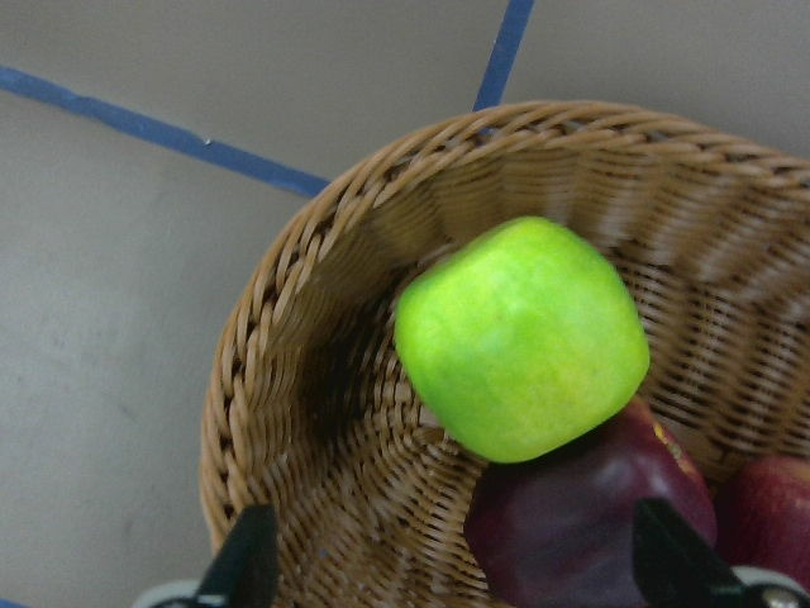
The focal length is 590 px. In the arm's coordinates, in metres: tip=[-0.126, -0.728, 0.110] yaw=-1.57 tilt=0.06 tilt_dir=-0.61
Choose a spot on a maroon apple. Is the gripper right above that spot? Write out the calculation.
Maroon apple: at (549, 518)
Going straight down, the gripper lands at: (427, 419)
Error right in the image ≈ 0.035 m
Error up in the image ≈ -0.015 m
Image right, in the arm's axes = (cos(yaw), sin(yaw)) = (cos(-1.57), sin(-1.57)) = (0.001, -1.000)
Image up, in the arm's axes = (-sin(yaw), cos(yaw)) = (1.000, 0.001)
Move = error right · image right + error up · image up = 0.035 · (0.001, -1.000) + (-0.015) · (1.000, 0.001) = (-0.015, -0.035) m
Goal = tip + move = (-0.126, -0.728) + (-0.015, -0.035) = (-0.141, -0.763) m
Length of the move = √((-0.015)² + (-0.035)²) = 0.038 m
Lined up (within 0.02 m)? 0.038 ≥ 0.02, so no
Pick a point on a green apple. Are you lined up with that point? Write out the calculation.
Green apple: at (522, 345)
Going straight down, the gripper lands at: (427, 419)
Error right in the image ≈ 0.024 m
Error up in the image ≈ 0.043 m
Image right, in the arm's axes = (cos(yaw), sin(yaw)) = (cos(-1.57), sin(-1.57)) = (0.001, -1.000)
Image up, in the arm's axes = (-sin(yaw), cos(yaw)) = (1.000, 0.001)
Move = error right · image right + error up · image up = 0.024 · (0.001, -1.000) + 0.043 · (1.000, 0.001) = (0.043, -0.024) m
Goal = tip + move = (-0.126, -0.728) + (0.043, -0.024) = (-0.083, -0.752) m
Length of the move = √(0.043² + (-0.024)²) = 0.049 m
Lined up (within 0.02 m)? 0.049 ≥ 0.02, so no
